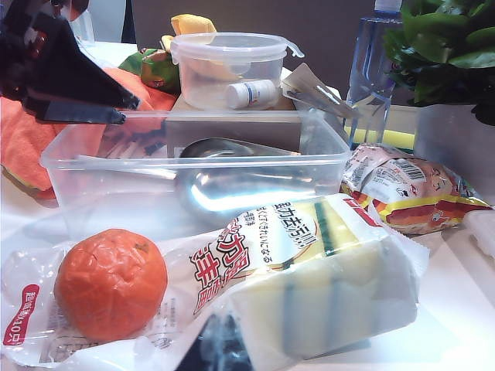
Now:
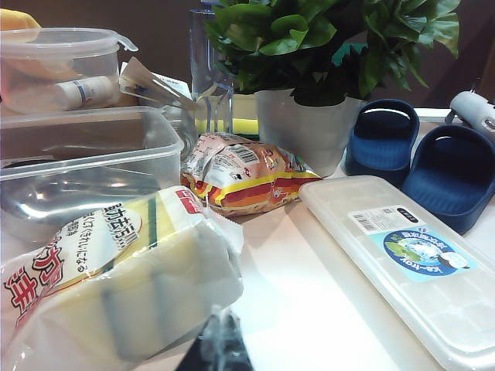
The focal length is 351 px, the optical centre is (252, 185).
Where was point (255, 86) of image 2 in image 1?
[433, 99]
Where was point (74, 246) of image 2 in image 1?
[256, 236]
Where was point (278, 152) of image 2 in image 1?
[444, 172]
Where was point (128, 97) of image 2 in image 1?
[287, 100]
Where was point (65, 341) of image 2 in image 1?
[247, 323]
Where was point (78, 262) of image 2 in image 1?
[263, 252]
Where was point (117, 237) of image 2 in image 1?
[293, 235]
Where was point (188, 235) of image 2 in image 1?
[373, 248]
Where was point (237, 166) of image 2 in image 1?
[403, 182]
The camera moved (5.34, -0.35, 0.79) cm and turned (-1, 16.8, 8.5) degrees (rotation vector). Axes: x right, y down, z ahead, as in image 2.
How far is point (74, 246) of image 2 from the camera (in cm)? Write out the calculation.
Match in image 1: (256, 236)
Lens distortion: small
Corrected for the turn = (256, 236) rotated by (1, -16.8, -8.5) degrees = (158, 238)
Parallax in x = 158 − 74 = 84 px
Pixels from centre = 158 − 252 = -94 px
Depth = (focal length × move right − pixels from centre × move ahead) ÷ parallax = (351 × 5.34 − (-94) × 0.79) ÷ 84 = (1874.34 − (-74.26)) ÷ 84 = 1948.6 ÷ 84 = 23.2 cm
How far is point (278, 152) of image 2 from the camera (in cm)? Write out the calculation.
Match in image 1: (444, 172)
Lens distortion: small
Corrected for the turn = (444, 172) rotated by (1, -16.8, -8.5) degrees = (322, 149)
Parallax in x = 322 − 278 = 44 px
Pixels from centre = 322 − 252 = 70 px
Depth = (focal length × move right − pixels from centre × move ahead) ÷ parallax = (351 × 5.34 − 70 × 0.79) ÷ 44 = (1874.34 − 55.3) ÷ 44 = 1819.04 ÷ 44 = 41.3 cm
